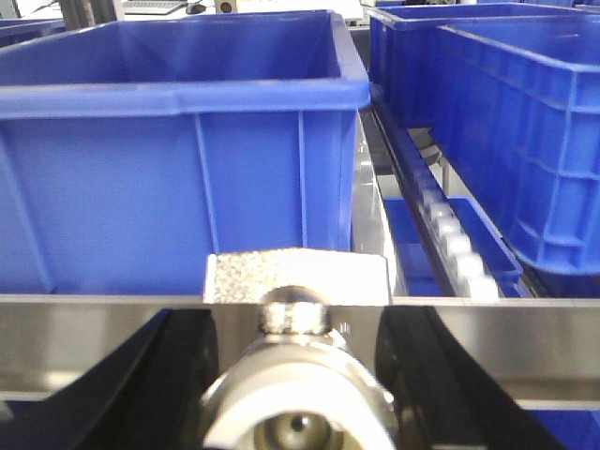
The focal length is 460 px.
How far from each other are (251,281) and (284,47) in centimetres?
66.8

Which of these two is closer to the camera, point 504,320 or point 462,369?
point 462,369

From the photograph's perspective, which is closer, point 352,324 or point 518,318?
point 352,324

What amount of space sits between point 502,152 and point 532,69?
3.46 inches

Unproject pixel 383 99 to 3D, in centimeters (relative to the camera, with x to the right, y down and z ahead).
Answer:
(18.9, -20.7, 89.3)

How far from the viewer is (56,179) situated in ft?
1.063

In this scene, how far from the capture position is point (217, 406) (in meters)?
0.087

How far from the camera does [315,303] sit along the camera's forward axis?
0.105 meters

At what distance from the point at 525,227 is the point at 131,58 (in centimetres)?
63.2

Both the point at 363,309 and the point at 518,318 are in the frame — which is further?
the point at 518,318

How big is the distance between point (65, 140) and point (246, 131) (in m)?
0.123

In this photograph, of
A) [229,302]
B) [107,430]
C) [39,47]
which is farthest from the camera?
[39,47]

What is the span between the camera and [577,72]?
0.315m

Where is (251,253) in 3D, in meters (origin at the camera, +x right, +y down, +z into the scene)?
(-0.008, 0.011, 0.105)

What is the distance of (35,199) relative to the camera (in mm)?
333

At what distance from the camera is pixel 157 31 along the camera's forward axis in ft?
2.375

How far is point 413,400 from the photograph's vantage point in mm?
75

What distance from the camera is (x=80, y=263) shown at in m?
0.358

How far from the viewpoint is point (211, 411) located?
0.088 metres

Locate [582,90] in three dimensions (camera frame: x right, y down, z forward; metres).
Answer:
(0.208, -0.080, 0.319)

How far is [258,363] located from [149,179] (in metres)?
0.253

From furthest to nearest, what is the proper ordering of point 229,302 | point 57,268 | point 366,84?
point 57,268, point 366,84, point 229,302

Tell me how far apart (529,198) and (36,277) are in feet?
1.339
